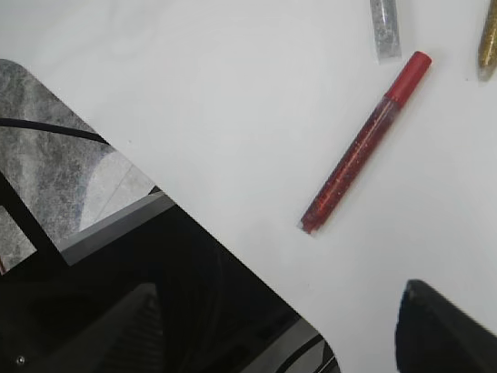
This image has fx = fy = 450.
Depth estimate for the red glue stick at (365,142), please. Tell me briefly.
Looks like 0.278 m.
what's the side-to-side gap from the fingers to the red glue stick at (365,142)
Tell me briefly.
My estimate is 0.059 m right.
